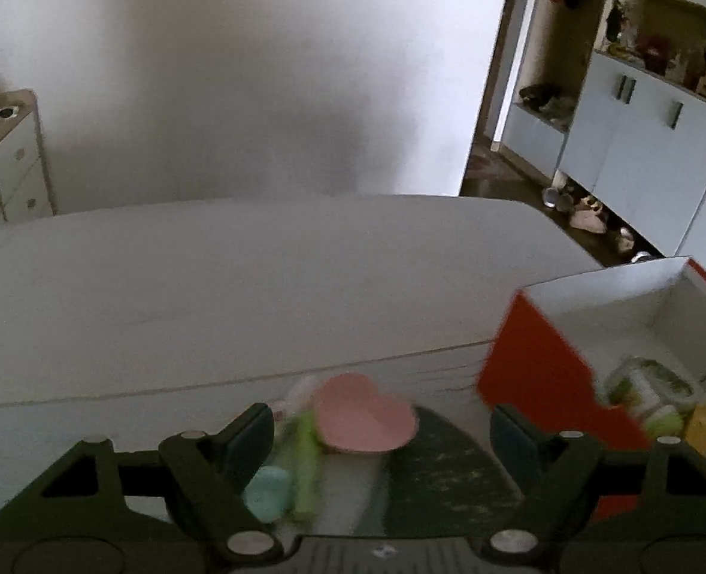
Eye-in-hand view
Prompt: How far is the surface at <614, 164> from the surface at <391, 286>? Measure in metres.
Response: About 2.253 metres.

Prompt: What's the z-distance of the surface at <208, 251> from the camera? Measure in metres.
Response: About 0.443 metres.

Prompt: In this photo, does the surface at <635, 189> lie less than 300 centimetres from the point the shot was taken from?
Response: Yes.

